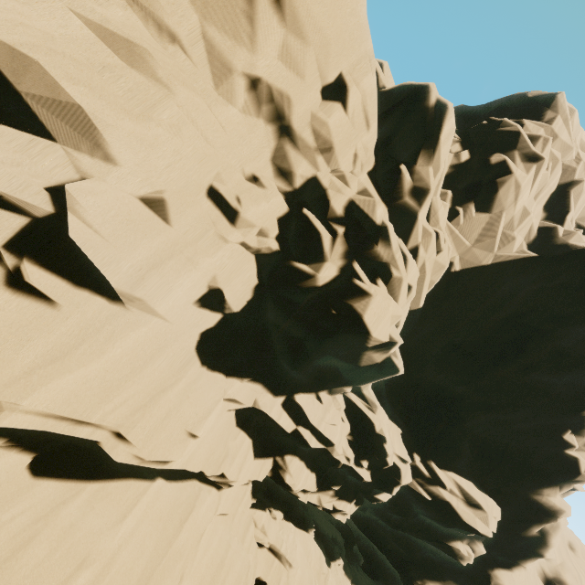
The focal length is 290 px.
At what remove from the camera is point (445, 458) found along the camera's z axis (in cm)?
2109

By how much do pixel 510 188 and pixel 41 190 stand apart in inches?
822

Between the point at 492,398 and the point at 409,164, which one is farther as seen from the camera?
the point at 492,398

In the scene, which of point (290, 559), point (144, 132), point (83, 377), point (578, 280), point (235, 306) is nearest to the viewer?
point (144, 132)

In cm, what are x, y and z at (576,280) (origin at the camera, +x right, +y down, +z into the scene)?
(1804, -78, 1859)

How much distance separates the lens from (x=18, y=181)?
15.9 feet

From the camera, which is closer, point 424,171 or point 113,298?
point 113,298

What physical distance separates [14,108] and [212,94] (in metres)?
3.79

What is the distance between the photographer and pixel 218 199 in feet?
26.2

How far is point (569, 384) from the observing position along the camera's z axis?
20172 mm

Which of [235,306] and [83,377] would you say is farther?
[235,306]

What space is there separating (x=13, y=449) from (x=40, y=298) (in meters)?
3.52

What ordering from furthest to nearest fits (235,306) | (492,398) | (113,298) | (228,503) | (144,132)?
(492,398) → (228,503) → (235,306) → (113,298) → (144,132)

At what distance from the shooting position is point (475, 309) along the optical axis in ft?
65.8

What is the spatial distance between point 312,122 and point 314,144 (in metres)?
0.63

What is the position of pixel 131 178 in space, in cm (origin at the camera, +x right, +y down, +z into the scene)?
(-340, -240, 617)

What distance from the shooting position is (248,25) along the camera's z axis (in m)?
6.29

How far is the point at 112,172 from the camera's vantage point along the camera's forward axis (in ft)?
19.4

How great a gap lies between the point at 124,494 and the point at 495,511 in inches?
892

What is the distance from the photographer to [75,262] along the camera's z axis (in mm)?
6078

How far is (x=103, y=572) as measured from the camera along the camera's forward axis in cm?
694

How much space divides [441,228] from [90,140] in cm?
1510

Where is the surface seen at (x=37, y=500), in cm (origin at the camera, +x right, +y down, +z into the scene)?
(-578, 472, 664)
